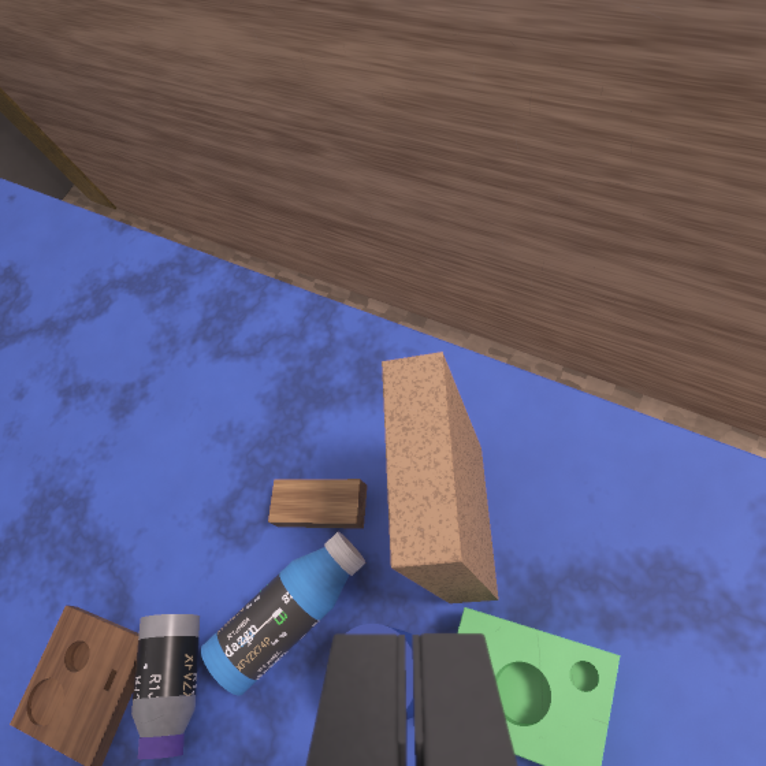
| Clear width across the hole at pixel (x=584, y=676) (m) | 0.017 |
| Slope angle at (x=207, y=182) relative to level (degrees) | 90 |
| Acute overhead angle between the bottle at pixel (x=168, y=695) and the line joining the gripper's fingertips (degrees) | 86 |
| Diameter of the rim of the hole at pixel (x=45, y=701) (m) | 0.033 |
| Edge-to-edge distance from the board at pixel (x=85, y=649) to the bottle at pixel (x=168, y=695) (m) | 0.006 |
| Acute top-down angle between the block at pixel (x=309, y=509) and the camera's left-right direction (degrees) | 4 |
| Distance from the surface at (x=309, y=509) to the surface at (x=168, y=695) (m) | 0.158 |
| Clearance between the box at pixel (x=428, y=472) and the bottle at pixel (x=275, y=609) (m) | 0.056 |
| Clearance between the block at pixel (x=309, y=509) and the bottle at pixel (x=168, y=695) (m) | 0.084 |
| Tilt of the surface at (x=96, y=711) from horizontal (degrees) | 0 |
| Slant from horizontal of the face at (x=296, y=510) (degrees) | 0 |
